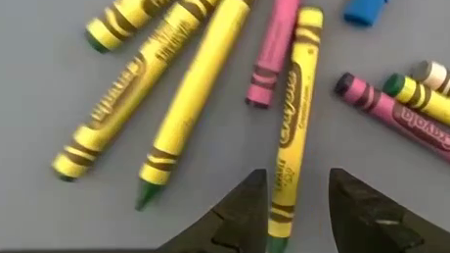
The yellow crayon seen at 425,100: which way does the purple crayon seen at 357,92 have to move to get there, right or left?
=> right
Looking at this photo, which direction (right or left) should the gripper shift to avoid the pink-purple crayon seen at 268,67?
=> right
